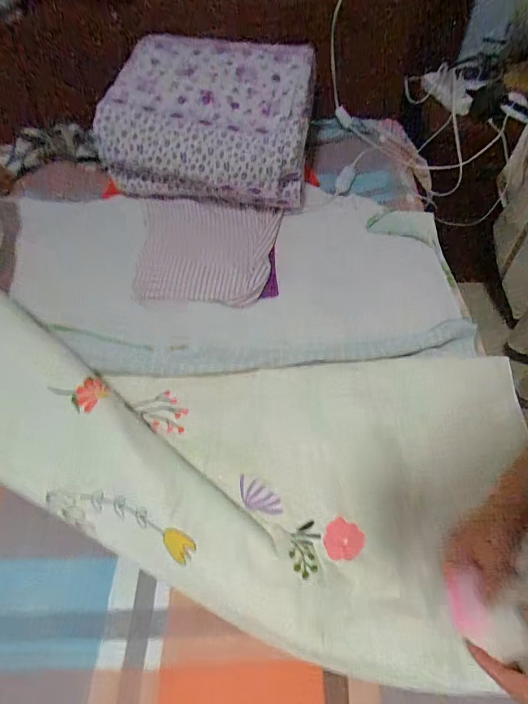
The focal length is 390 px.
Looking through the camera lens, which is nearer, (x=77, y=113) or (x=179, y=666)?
(x=179, y=666)

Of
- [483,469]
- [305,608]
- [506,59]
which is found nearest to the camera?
[305,608]

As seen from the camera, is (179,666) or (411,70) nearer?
(179,666)

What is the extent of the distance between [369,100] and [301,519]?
1.060 m

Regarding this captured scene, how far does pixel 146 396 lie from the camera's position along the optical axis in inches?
27.05

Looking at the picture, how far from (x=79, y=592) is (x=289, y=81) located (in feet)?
3.289

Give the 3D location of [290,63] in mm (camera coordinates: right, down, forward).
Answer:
(57, -610, 833)

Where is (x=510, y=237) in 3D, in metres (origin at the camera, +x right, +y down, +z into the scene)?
(0.674, -0.313, 1.074)

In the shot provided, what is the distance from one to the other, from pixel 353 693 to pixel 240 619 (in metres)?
0.168

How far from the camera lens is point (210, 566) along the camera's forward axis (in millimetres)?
493

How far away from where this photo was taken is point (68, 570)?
0.560 metres

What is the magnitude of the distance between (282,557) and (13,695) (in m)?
0.362

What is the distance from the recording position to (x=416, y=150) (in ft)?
3.285

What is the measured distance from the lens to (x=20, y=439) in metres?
0.607

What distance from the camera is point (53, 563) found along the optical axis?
56.3cm

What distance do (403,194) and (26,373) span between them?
36.06 inches

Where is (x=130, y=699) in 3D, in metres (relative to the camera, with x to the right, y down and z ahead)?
(-0.161, 0.419, 0.474)

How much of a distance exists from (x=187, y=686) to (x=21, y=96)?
1.288m

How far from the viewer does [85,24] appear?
825mm

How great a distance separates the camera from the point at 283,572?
0.501 meters

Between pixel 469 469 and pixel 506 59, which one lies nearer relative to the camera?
pixel 469 469

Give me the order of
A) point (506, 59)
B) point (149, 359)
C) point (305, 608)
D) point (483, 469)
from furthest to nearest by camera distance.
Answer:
point (506, 59), point (149, 359), point (483, 469), point (305, 608)

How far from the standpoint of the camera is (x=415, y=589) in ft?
1.573
